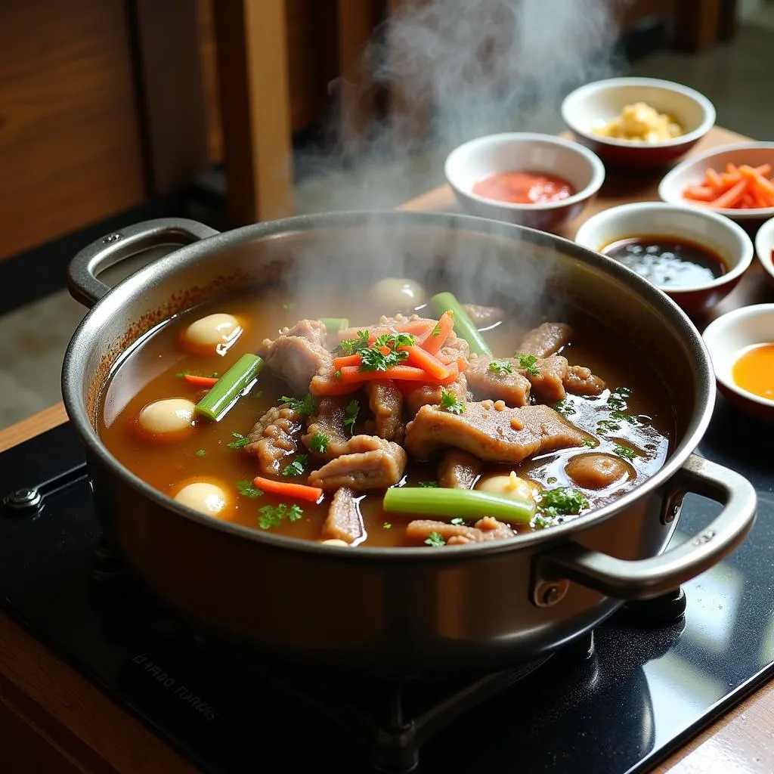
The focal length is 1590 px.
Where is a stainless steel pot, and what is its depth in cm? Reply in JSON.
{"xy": [397, 583], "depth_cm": 65.6}
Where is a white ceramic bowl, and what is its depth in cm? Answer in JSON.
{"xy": [677, 229], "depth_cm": 101.2}
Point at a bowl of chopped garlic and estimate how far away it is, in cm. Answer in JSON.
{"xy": [638, 120], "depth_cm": 111.3}
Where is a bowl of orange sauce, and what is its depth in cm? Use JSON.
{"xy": [524, 179], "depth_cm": 108.0}
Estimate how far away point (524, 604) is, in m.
0.67
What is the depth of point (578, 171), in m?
1.07
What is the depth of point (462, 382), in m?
0.80
